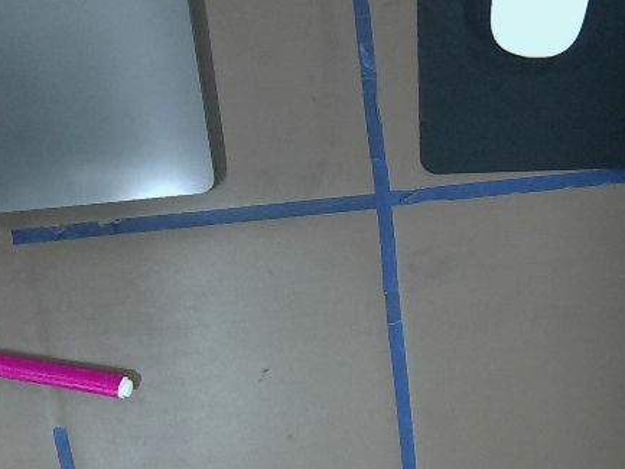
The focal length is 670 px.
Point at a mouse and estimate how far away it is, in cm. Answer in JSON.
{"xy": [543, 7], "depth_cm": 41.4}
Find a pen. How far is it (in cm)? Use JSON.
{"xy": [38, 373], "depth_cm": 46.0}
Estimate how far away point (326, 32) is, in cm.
42.0
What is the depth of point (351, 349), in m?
0.467
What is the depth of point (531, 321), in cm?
46.3
